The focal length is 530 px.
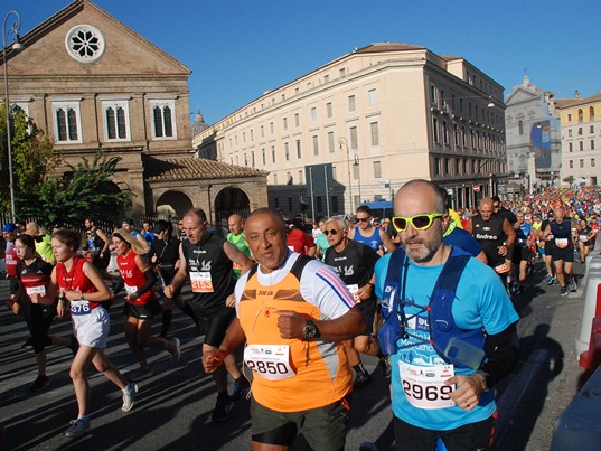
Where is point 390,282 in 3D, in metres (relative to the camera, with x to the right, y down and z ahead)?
(0.48, 0.31, 2.84)

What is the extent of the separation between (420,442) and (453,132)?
2418 inches

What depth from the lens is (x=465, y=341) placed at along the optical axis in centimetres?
257

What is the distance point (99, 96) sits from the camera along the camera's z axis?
36604 mm

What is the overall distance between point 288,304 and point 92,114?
37.3 meters

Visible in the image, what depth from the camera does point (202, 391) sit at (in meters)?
6.24

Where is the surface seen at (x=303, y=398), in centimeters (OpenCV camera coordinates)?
(2, 99, 301)

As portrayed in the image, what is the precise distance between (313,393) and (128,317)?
438 cm

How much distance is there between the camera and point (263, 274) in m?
3.19

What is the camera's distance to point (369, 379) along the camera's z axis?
20.6 ft

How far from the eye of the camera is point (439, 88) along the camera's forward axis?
5594cm

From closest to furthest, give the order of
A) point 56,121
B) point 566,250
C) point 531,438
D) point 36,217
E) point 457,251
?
1. point 457,251
2. point 531,438
3. point 566,250
4. point 36,217
5. point 56,121

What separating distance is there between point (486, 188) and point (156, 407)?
7236 cm

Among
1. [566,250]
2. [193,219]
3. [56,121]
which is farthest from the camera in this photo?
[56,121]

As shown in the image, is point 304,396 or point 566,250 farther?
point 566,250

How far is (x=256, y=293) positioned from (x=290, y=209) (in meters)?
62.8

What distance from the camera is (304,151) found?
61.0m

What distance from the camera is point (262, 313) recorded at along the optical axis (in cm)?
307

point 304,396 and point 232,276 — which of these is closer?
point 304,396

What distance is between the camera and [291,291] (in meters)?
3.04

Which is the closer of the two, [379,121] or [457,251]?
[457,251]

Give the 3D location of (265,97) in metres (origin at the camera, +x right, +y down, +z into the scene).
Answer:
(-4.67, -17.12, 70.85)

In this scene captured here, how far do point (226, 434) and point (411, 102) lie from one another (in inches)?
1948
